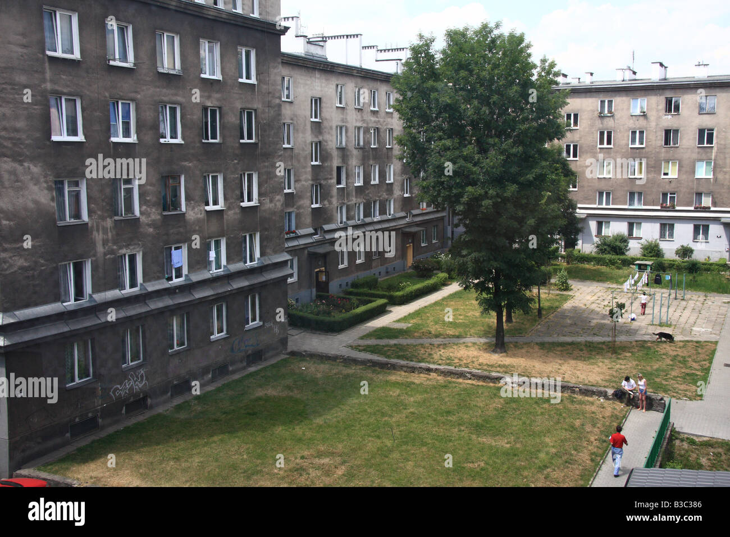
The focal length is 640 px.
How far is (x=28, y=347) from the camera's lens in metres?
20.2

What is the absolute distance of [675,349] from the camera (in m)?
33.6

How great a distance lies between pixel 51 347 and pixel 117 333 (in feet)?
9.20

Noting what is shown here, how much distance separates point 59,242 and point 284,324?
538 inches

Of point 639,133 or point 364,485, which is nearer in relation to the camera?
point 364,485

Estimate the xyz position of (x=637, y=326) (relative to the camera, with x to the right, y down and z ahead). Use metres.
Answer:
(16.29, 3.48, 38.16)

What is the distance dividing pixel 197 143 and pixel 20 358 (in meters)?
11.3

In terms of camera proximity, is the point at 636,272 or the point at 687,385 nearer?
the point at 687,385

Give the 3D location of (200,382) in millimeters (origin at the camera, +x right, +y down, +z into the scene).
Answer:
(-7171, 4972, 27719)

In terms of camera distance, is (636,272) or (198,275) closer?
(198,275)

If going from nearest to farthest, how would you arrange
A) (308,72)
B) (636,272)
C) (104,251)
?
(104,251) < (308,72) < (636,272)

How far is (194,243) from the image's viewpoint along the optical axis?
27078 millimetres

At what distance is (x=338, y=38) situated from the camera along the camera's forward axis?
50156 mm

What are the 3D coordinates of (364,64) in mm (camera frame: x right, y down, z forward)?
(-23, -16365, 51219)

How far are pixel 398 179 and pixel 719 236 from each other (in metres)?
28.2

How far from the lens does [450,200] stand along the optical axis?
1247 inches

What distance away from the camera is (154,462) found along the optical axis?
67.5 ft

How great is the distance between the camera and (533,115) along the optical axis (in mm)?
31203

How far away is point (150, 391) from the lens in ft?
82.5

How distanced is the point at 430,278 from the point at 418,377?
2261cm

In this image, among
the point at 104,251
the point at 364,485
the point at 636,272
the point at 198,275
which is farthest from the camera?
the point at 636,272

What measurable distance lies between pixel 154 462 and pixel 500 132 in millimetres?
21602

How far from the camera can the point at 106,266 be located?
75.5ft
